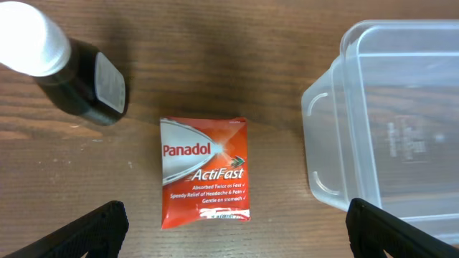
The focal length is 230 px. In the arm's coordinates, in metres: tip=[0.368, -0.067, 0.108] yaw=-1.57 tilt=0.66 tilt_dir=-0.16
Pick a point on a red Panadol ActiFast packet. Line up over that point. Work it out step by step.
Red Panadol ActiFast packet: at (206, 170)
Spot straight below the gripper: (215, 194)
Error right in the image ~ -0.008 m
Error up in the image ~ 0.018 m
Image right, in the arm's axes = (cos(yaw), sin(yaw)) = (cos(-1.57), sin(-1.57)) = (0.001, -1.000)
Image up, in the arm's axes = (-sin(yaw), cos(yaw)) = (1.000, 0.001)
Move = error right * image right + error up * image up = -0.008 * (0.001, -1.000) + 0.018 * (1.000, 0.001) = (0.018, 0.008) m
Target = tip + move = (0.368, -0.067) + (0.018, 0.008) = (0.386, -0.059) m
Length of the move = sqrt(0.018**2 + 0.008**2) = 0.01970 m
Lined up already (within 0.02 m)? 0.01970 < 0.02, so yes
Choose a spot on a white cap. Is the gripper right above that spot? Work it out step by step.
White cap: at (32, 39)
Spot straight below the gripper: (215, 194)
Error right in the image ~ -0.090 m
Error up in the image ~ 0.074 m
Image right, in the arm's axes = (cos(yaw), sin(yaw)) = (cos(-1.57), sin(-1.57)) = (0.001, -1.000)
Image up, in the arm's axes = (-sin(yaw), cos(yaw)) = (1.000, 0.001)
Move = error right * image right + error up * image up = -0.090 * (0.001, -1.000) + 0.074 * (1.000, 0.001) = (0.074, 0.090) m
Target = tip + move = (0.368, -0.067) + (0.074, 0.090) = (0.442, 0.023) m
Length of the move = sqrt(0.074**2 + 0.090**2) = 0.117 m
Lined up (within 0.02 m)? 0.117 >= 0.02, so no
